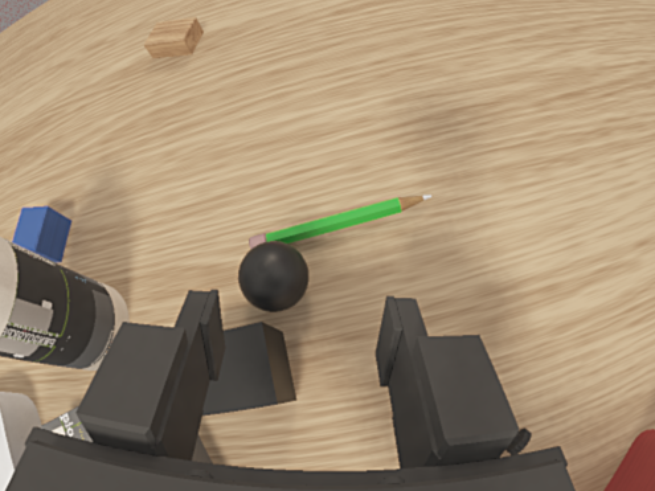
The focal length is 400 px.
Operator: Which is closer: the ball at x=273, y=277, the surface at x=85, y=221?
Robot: The ball at x=273, y=277 is in front.
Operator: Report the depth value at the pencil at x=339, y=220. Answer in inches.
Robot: Estimated at 8.3 inches.
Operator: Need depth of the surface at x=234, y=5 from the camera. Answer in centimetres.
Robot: Estimated at 30.5 centimetres.
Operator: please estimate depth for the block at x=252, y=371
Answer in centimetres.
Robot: 16.4 centimetres or so.
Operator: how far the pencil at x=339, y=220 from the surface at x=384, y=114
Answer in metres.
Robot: Looks like 0.081 metres.
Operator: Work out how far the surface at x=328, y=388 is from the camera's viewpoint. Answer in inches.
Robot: The camera is 7.6 inches from the surface at x=328, y=388.
